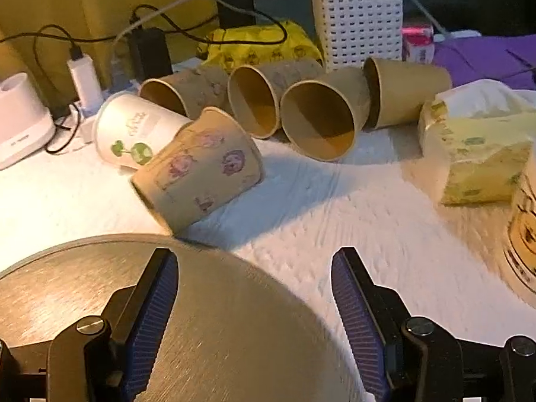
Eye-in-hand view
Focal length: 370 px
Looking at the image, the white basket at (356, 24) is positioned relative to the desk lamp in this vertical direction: up.
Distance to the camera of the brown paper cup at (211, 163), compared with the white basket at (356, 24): closer.
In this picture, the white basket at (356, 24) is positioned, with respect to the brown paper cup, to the right.
